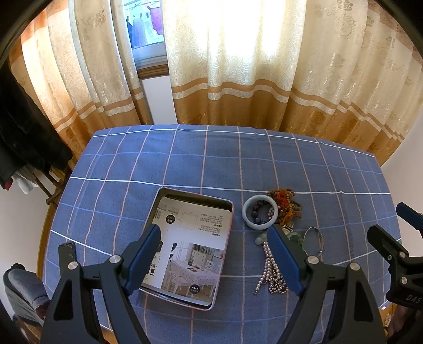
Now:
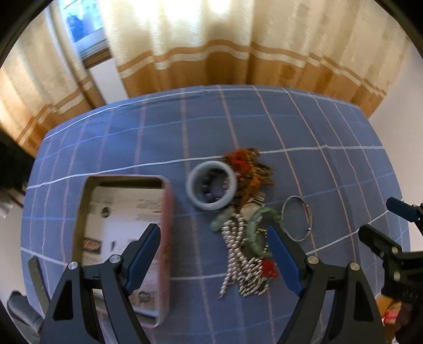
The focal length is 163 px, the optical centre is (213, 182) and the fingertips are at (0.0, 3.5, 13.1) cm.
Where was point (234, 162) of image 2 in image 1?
[277, 198]
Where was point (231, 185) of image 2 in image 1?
[274, 214]
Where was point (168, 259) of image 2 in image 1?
[223, 262]
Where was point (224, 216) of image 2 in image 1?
[265, 235]
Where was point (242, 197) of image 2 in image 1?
[279, 223]
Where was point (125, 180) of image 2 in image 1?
[196, 197]
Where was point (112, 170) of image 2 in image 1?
[178, 186]
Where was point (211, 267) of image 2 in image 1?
[252, 270]
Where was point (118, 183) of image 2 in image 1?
[185, 198]
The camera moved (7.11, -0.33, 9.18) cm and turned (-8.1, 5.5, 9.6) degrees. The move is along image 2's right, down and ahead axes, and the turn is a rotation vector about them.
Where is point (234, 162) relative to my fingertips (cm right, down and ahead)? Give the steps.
In image 1: (277, 198)
Lens distortion: too large to triangulate
Depth by eye ≈ 22.7 cm
Right of the camera = (x - centre x) * depth / focal length = (234 - 213) * 22.7 / 163 = 2.9 cm
Down from the camera = (y - centre y) * depth / focal length = (162 - 182) * 22.7 / 163 = -2.8 cm
Offset = (right, down, depth) - fingertips = (2.9, -2.8, 22.7) - (0.0, 3.5, 13.1) = (2.9, -6.3, 9.6) cm
Between the fingers? no
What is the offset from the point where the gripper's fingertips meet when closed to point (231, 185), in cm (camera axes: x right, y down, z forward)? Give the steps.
In image 1: (274, 214)
Lens distortion: too large to triangulate
Depth by eye ≈ 21.7 cm
Right of the camera = (x - centre x) * depth / focal length = (231 - 213) * 21.7 / 163 = 2.4 cm
Down from the camera = (y - centre y) * depth / focal length = (185 - 182) * 21.7 / 163 = 0.4 cm
Offset = (right, down, depth) - fingertips = (2.4, 0.4, 21.7) - (0.0, 3.5, 13.1) = (2.4, -3.1, 8.6) cm
Between the fingers? no
